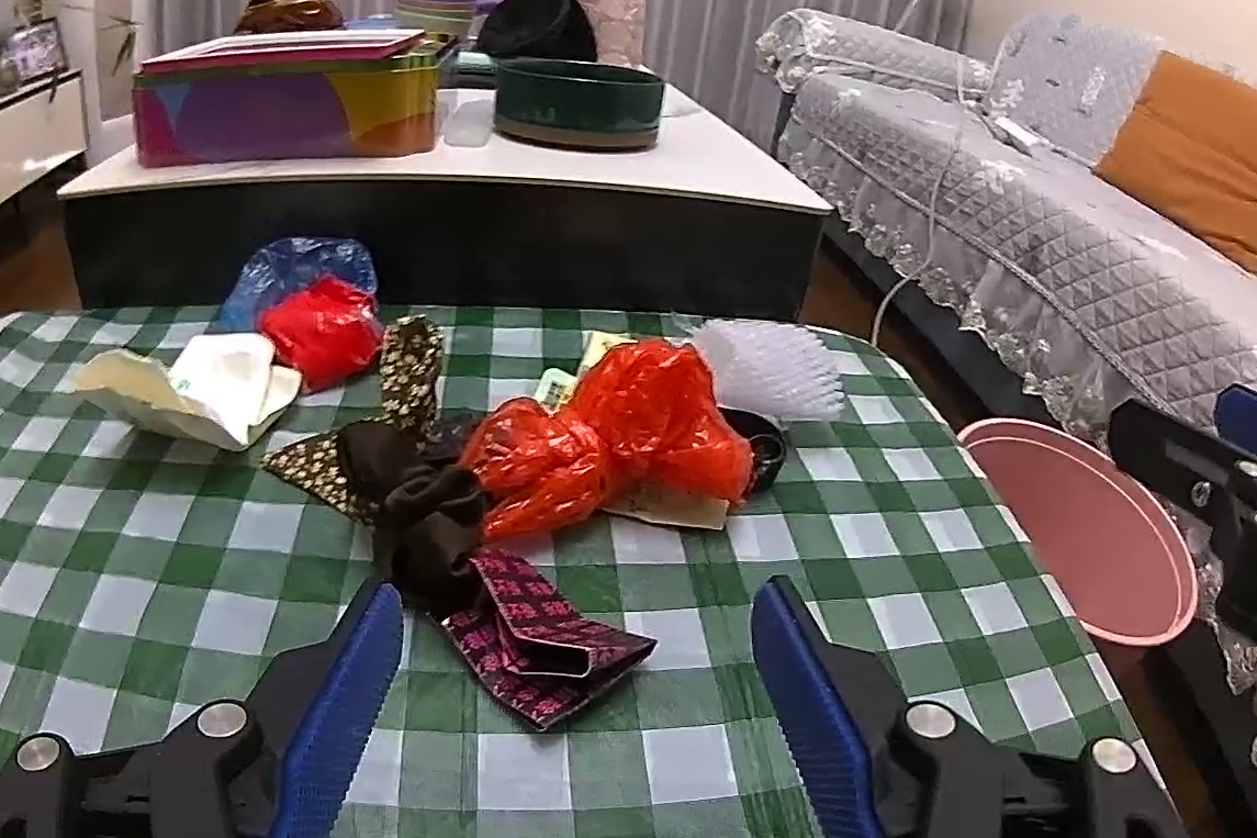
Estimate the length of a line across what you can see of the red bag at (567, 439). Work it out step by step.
Physical span ≈ 11.6 cm
Opposite edges: (463, 457), (721, 415)
Span in the image = sqrt((721 - 463)^2 + (457 - 415)^2) = 261 px
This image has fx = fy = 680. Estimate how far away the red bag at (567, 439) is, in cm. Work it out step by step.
Depth = focal length * physical span / span in the image = 680 * 11.6 / 261 = 30.2 cm
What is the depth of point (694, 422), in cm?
30.0
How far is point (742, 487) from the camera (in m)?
0.303
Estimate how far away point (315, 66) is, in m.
0.392
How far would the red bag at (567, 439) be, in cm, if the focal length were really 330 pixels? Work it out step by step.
Depth = focal length * physical span / span in the image = 330 * 11.6 / 261 = 14.7 cm
